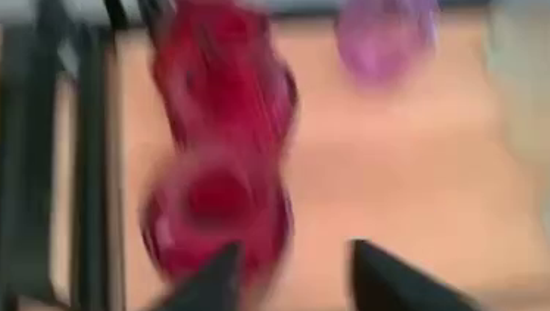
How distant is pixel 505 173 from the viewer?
0.310 metres

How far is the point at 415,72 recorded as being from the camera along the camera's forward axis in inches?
13.28

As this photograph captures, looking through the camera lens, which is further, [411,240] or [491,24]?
[491,24]

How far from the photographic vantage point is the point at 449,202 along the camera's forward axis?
0.297 meters

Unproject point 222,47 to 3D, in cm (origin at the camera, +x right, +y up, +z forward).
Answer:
(-2.0, 3.9, 17.6)

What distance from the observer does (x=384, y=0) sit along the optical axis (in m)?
0.276

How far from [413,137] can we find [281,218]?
0.188 m

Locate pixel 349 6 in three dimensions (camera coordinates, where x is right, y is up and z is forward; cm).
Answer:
(4.4, 9.0, 29.5)

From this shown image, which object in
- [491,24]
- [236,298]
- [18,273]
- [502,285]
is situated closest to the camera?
[236,298]

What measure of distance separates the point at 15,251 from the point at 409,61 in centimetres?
25.7

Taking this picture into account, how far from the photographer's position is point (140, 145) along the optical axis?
0.294m

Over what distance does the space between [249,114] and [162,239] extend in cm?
7.1

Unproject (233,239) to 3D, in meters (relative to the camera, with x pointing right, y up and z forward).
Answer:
(-0.012, -0.024, 0.137)

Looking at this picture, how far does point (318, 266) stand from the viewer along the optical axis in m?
0.270

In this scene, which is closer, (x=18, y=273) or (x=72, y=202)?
(x=18, y=273)

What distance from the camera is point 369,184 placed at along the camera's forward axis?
297 millimetres

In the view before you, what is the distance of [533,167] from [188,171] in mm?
257

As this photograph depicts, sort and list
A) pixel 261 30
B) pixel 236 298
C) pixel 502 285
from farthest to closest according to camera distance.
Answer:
pixel 502 285 → pixel 261 30 → pixel 236 298

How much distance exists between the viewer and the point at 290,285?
0.262 m

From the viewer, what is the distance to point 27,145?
141mm

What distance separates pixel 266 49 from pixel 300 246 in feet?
0.425

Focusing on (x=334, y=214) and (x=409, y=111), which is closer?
(x=334, y=214)

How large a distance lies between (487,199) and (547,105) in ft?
0.288
